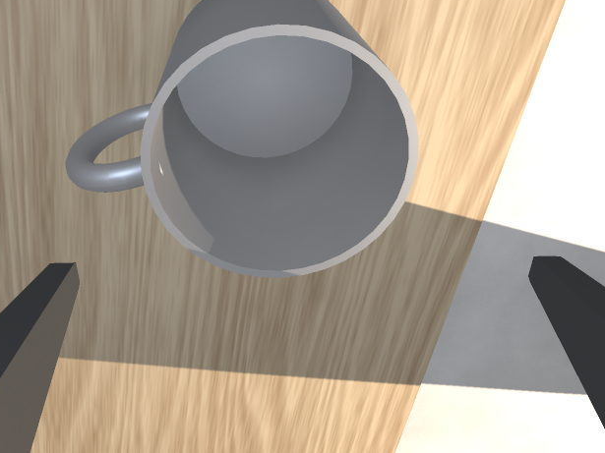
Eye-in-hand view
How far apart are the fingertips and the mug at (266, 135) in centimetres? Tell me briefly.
approx 16.5 centimetres

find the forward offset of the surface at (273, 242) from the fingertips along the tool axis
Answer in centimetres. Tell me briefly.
Roughly 8.4 centimetres.

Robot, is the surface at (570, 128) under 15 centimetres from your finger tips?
No.

